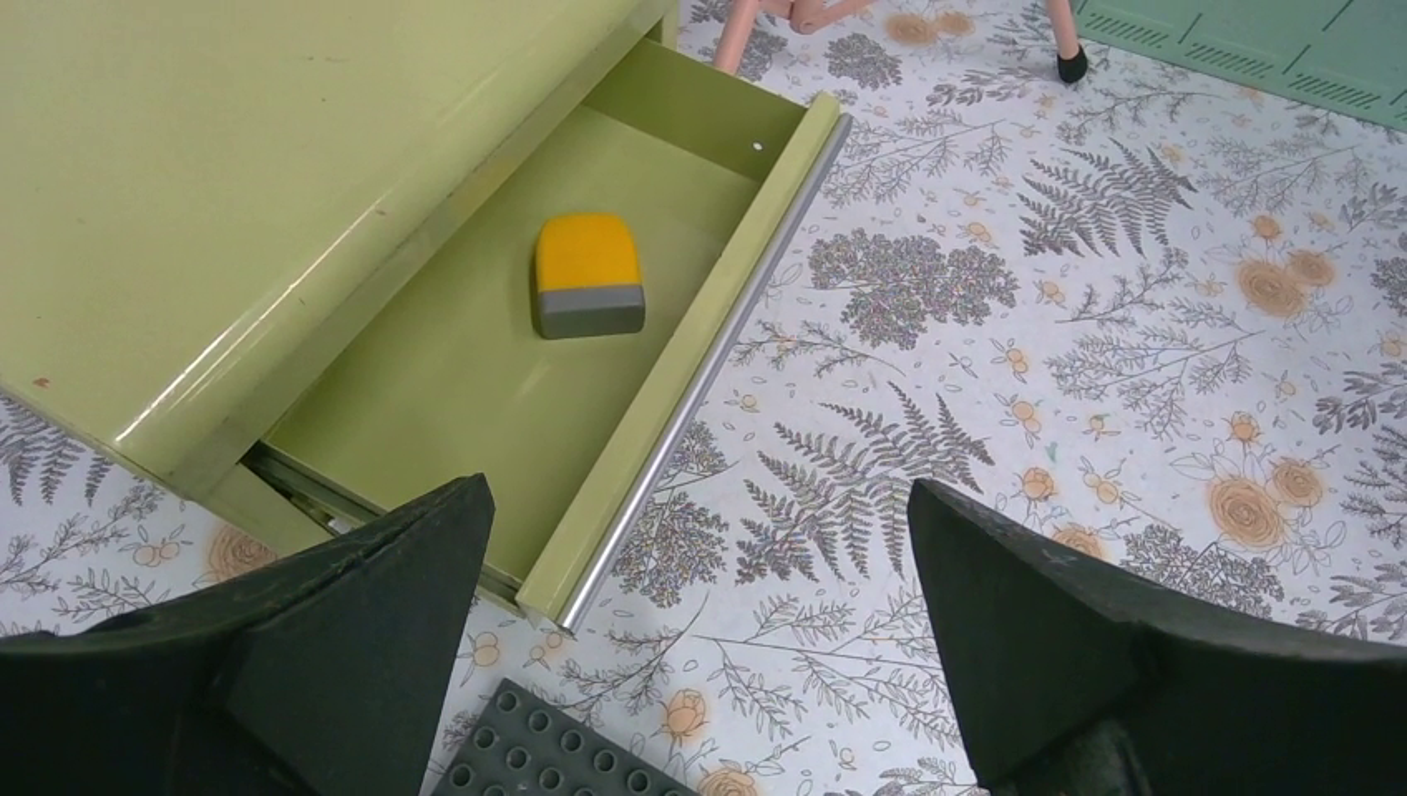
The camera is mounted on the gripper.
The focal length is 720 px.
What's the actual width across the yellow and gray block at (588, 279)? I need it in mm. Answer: 44
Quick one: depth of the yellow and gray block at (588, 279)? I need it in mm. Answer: 294
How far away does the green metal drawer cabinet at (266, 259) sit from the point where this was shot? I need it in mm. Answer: 191
